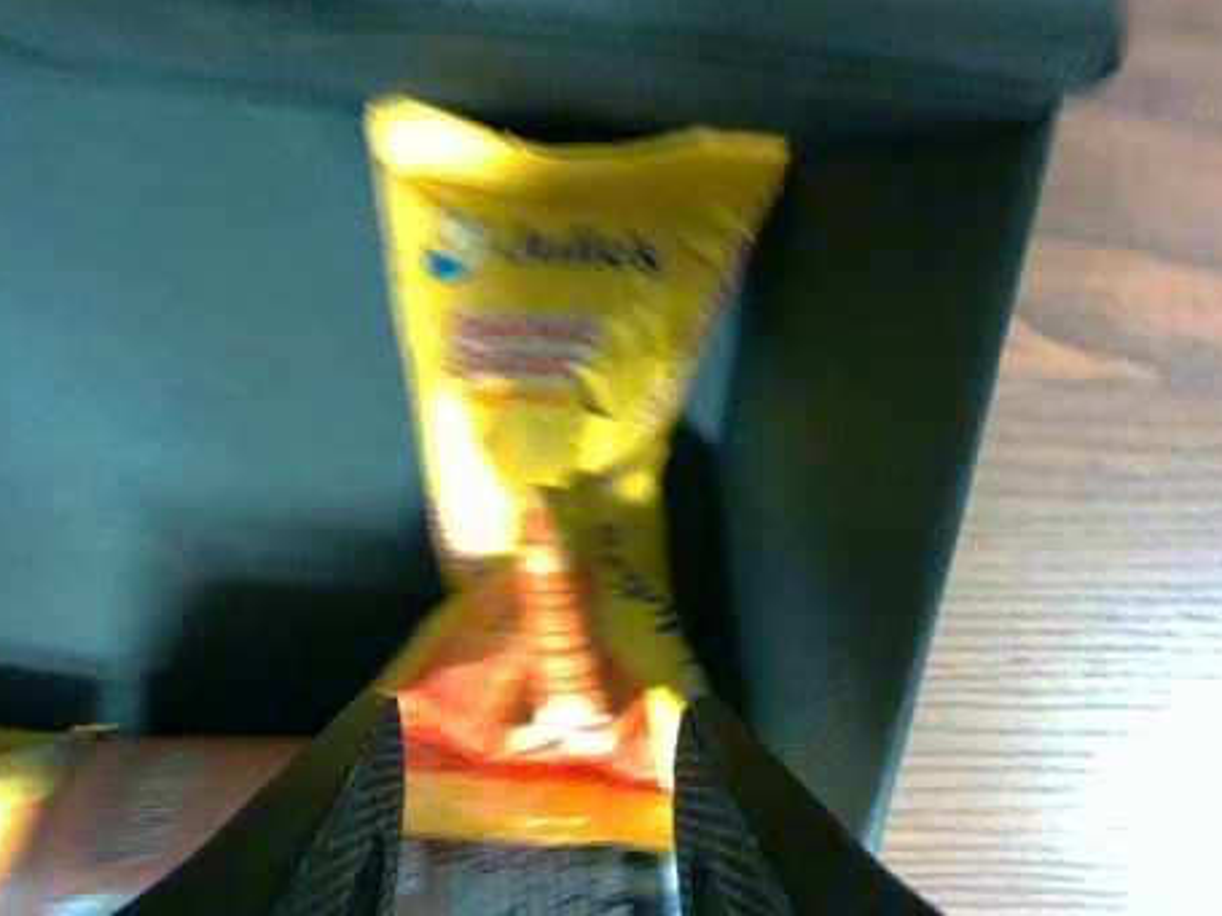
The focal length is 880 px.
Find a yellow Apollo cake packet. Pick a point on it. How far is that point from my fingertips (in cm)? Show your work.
Where the fingertips would meet: at (524, 742), depth ~ 9.5 cm
Yellow Apollo cake packet: at (565, 245), depth ~ 12.6 cm
Forward = object depth - fingertip depth = 12.6 - 9.5 = 3.1 cm
Right of the fingertips ~ 0.6 cm
Down from the fingertips ~ -6.1 cm
Straight-line distance = sqrt(forward**2 + right**2 + down**2) = sqrt(3.1**2 + 0.6**2 + (-6.1)**2) = 6.9 cm
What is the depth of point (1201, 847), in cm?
20.9
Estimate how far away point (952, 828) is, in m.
0.200
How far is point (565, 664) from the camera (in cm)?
12.1
